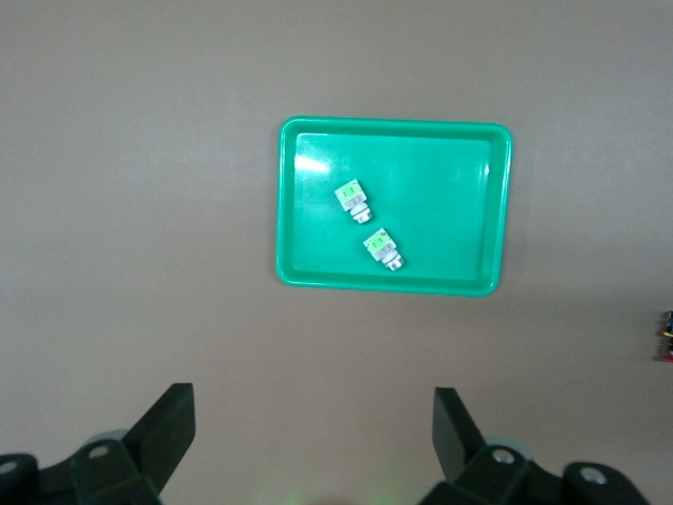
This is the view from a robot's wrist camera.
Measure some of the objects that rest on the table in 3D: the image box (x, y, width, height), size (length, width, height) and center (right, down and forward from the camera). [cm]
1. green plastic tray: [277, 117, 235, 179], [33.6, 25.1, 2.2], [8.1, -6.7, 61.6] cm

